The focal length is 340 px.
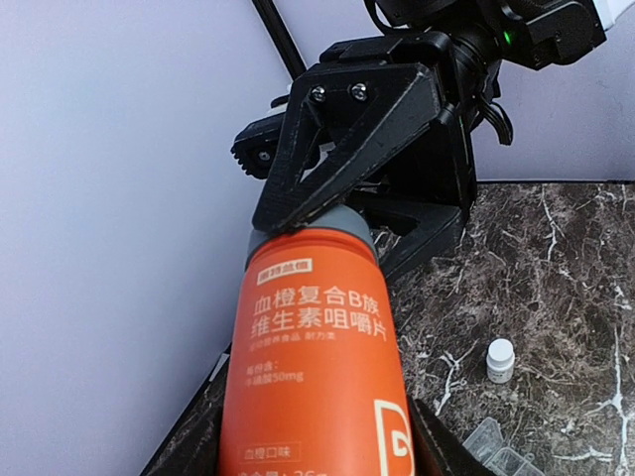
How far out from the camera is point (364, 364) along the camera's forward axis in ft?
0.265

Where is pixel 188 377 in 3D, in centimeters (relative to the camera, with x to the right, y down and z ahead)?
(-21.6, 24.5, 54.6)

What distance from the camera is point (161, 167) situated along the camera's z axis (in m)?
0.500

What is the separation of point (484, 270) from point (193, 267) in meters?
0.474

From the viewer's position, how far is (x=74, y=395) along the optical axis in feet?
1.259

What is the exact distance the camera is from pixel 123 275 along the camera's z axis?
45.7 centimetres

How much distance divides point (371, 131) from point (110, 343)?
500 mm

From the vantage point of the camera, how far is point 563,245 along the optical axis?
434 mm

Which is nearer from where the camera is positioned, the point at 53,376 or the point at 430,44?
the point at 430,44

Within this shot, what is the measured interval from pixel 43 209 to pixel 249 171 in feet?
1.111

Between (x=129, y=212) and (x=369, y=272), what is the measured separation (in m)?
0.458

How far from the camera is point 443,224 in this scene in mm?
156

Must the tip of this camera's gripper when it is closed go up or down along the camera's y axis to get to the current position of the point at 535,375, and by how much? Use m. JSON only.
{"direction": "down", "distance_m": 0.109}

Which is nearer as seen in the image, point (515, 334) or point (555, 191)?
point (515, 334)

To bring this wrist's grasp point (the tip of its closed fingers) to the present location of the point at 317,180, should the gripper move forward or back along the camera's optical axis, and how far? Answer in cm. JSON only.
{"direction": "forward", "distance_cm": 1.8}

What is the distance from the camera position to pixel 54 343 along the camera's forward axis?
1.206 feet

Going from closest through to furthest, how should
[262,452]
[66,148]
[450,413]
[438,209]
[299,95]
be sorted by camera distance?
1. [262,452]
2. [299,95]
3. [438,209]
4. [450,413]
5. [66,148]

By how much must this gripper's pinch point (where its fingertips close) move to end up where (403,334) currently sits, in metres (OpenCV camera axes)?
(0.131, 0.081, 0.367)

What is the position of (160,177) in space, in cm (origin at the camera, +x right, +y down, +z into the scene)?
(-23.6, -9.9, 49.9)

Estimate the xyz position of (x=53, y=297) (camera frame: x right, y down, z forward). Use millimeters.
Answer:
(-351, 80, 370)

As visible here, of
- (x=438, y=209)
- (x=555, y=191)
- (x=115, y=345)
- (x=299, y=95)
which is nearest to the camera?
(x=299, y=95)

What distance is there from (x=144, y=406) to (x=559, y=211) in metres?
0.782

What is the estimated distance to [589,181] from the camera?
49.4 centimetres

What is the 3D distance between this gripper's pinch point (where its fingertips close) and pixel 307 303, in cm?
3.6

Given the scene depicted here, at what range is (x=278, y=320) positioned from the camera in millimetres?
90

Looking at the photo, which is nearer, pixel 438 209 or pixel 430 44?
pixel 430 44
